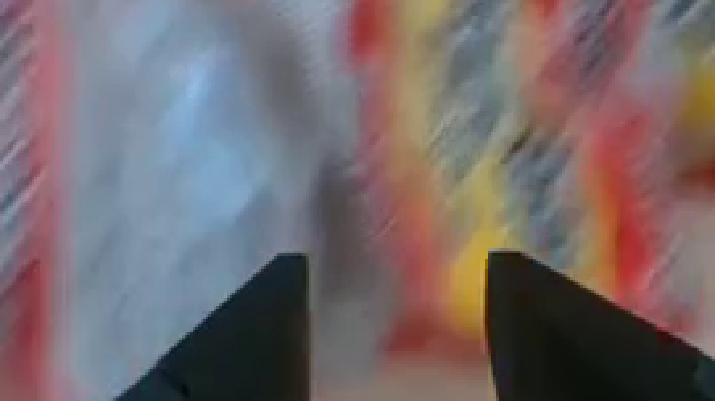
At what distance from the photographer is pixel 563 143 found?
0.17 metres

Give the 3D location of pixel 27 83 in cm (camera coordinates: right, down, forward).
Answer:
(-6.5, -2.3, 16.6)

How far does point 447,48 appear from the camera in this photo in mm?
175

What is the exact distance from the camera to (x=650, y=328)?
3.33 inches

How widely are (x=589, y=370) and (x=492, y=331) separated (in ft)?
0.09

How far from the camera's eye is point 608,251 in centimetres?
16.3

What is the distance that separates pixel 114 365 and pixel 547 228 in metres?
0.09

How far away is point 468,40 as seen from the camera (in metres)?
0.17

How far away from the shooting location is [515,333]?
0.10 m

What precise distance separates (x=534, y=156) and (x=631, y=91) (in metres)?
0.02

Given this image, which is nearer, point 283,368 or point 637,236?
point 283,368

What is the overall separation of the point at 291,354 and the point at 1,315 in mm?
109

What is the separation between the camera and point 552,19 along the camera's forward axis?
0.537ft

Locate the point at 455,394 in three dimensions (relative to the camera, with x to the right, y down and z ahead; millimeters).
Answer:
(29, 59, 268)

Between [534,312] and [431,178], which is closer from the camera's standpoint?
[534,312]

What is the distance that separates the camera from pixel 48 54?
167 millimetres

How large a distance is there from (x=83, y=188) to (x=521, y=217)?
88mm

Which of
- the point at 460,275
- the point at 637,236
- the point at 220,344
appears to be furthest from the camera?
the point at 460,275

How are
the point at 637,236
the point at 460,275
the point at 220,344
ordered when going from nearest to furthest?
1. the point at 220,344
2. the point at 637,236
3. the point at 460,275

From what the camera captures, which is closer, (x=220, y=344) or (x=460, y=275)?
(x=220, y=344)

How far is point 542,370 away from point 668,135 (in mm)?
96

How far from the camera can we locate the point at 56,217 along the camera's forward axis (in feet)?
0.56

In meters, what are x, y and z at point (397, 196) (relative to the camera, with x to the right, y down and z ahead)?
(0.009, -0.001, 0.193)
